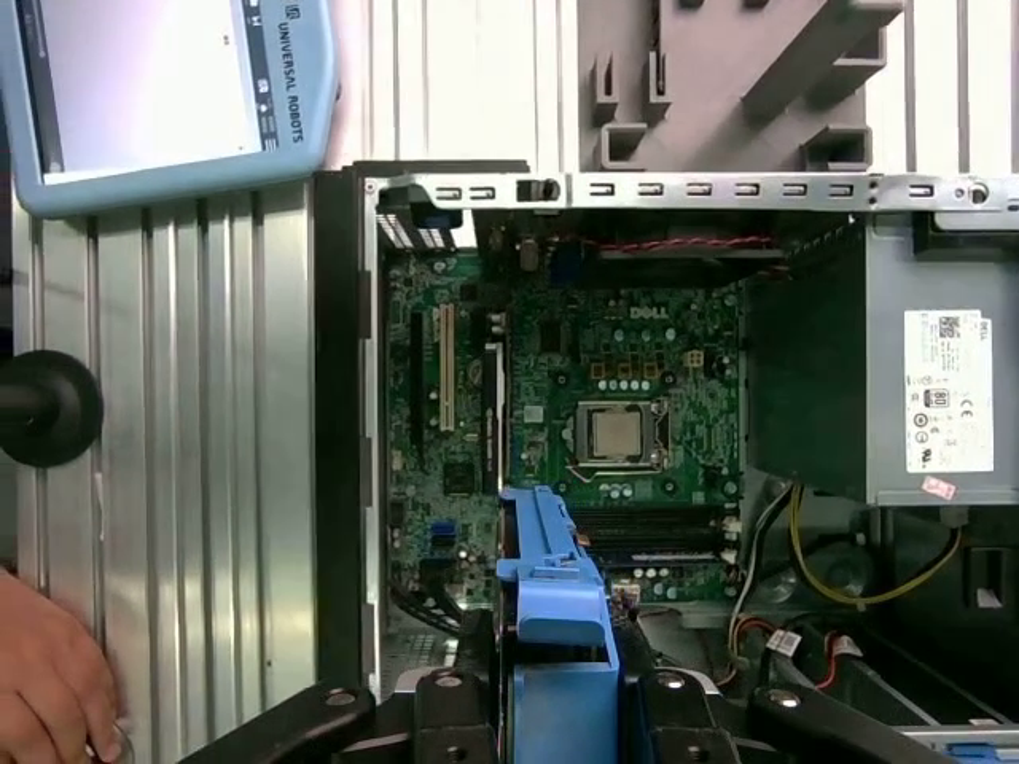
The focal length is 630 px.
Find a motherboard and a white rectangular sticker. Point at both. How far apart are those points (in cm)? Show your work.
Motherboard: pixel (593, 393), depth ~ 43.7 cm
White rectangular sticker: pixel (949, 350), depth ~ 29.8 cm
Offset in the image plane ~ 15.5 cm
Depth offset = 43.7 - 29.8 = 13.9 cm
Distance = sqrt(offset in the image plane**2 + depth offset**2) = sqrt(15.5**2 + 13.9**2) = 20.8 cm
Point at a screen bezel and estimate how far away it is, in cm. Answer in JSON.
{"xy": [303, 56], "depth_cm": 41.0}
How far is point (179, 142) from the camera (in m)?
0.419
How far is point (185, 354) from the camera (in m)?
0.450
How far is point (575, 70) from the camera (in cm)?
45.0
